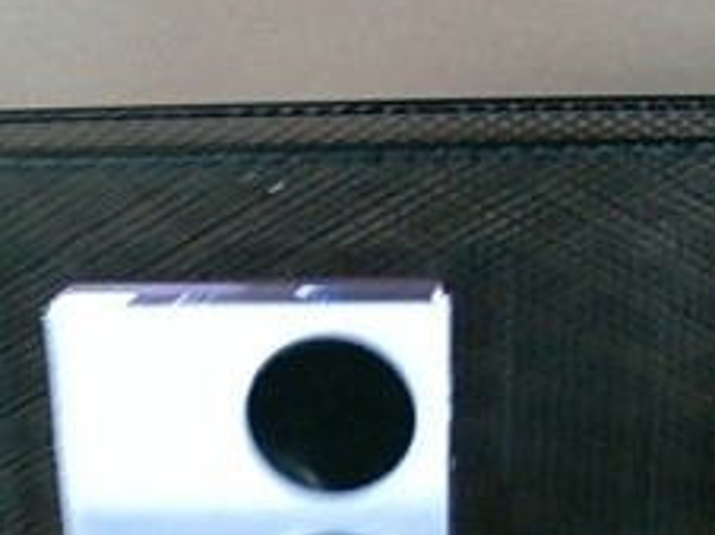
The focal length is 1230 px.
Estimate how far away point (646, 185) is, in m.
0.29
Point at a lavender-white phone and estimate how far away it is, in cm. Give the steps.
Position in the image: (261, 492)
Endpoints: (61, 497), (450, 497)
Apparent size = 450 - 61 = 389 px
Physical size: about 7.4 cm
Distance = focal length * physical size / apparent size = 1230 * 7.4 / 389 = 23.4 cm
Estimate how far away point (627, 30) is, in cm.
28.4
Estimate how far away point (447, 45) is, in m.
0.29
